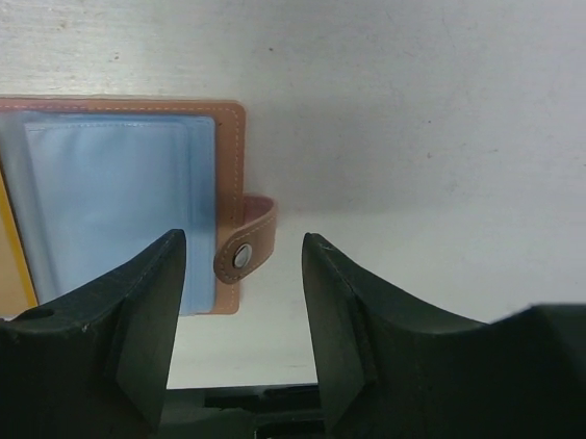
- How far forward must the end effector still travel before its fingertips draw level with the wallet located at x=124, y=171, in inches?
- Approximately 1.1 inches
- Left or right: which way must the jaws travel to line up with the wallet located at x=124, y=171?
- Left
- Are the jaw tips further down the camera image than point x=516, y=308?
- No
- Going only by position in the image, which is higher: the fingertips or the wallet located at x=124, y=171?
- The wallet located at x=124, y=171
